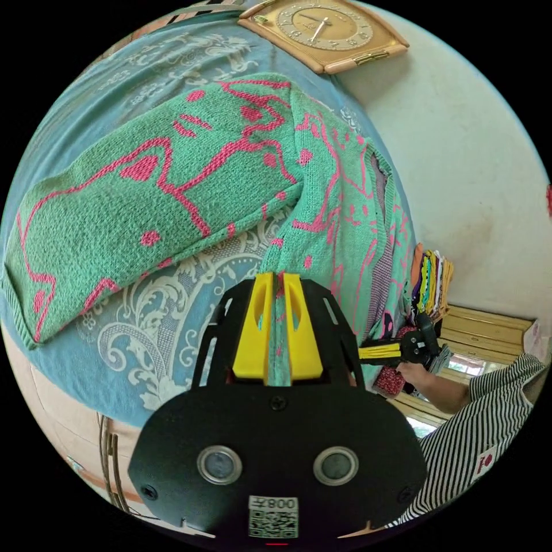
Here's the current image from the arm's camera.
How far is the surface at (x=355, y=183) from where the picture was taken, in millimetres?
about 325 millimetres

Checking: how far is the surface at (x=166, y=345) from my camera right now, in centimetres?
about 17.8 centimetres

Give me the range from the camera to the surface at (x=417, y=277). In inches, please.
about 31.5 inches

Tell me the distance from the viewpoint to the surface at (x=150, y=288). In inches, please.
about 6.4 inches

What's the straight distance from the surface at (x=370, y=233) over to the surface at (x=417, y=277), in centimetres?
about 78.5 centimetres

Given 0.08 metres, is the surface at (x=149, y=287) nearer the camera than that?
no

